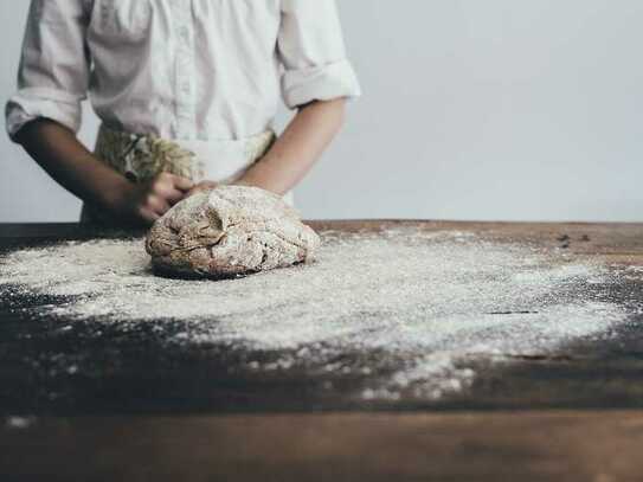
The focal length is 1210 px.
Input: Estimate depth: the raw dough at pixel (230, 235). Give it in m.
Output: Approx. 1.65 m.
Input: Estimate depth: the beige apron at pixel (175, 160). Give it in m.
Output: Approx. 2.10 m.
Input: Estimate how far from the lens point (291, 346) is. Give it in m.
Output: Approx. 1.37 m.
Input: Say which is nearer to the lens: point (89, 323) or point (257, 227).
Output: Point (89, 323).
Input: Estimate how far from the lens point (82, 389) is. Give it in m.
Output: Approx. 1.27 m.
